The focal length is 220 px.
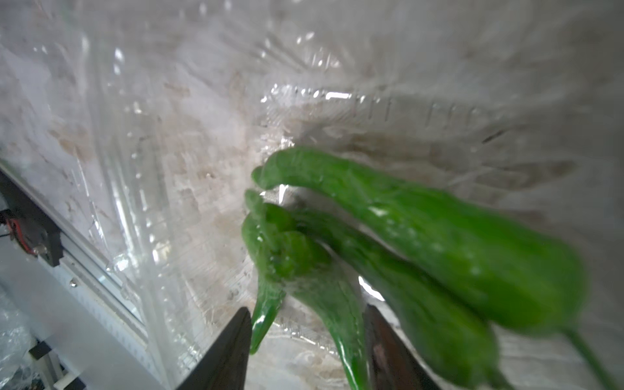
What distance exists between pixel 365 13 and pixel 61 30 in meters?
0.19

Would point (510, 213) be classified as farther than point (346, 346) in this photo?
No

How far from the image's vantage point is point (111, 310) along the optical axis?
25.4 cm

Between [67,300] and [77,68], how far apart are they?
1.121 ft

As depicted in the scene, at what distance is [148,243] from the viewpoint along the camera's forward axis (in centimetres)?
17.9

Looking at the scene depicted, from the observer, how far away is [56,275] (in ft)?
0.95

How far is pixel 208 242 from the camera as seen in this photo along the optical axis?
0.15 meters

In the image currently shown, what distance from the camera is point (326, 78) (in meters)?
0.09

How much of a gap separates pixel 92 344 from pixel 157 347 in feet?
0.68

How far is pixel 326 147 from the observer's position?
0.10 m

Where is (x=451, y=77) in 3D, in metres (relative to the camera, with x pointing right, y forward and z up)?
(0.047, 0.071, 0.035)

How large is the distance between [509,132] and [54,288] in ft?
1.72

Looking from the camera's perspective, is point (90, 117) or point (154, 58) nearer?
point (154, 58)

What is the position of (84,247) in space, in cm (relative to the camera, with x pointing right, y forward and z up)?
(-23.9, 23.4, -5.4)

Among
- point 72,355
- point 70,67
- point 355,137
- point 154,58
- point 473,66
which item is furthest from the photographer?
point 72,355

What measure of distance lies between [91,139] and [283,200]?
16.1 cm

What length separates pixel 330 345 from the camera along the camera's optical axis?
0.14 meters

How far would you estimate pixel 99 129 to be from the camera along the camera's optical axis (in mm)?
154

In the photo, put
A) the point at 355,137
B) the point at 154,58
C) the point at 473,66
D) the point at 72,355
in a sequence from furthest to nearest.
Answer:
the point at 72,355, the point at 154,58, the point at 355,137, the point at 473,66

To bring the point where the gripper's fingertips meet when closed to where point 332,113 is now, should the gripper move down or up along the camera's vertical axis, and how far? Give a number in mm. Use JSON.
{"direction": "up", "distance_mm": 81}

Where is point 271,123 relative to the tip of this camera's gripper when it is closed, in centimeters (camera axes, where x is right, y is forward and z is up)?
(-1.8, 0.6, 8.1)

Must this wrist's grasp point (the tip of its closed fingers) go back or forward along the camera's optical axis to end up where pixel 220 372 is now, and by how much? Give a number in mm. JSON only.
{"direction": "back", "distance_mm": 31}

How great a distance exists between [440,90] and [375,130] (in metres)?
0.02

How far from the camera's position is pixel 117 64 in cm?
12.7

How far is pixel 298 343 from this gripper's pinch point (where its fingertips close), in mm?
68

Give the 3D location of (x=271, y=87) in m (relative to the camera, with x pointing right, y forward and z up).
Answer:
(-0.016, 0.096, 0.043)

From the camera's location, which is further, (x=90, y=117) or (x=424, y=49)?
(x=90, y=117)
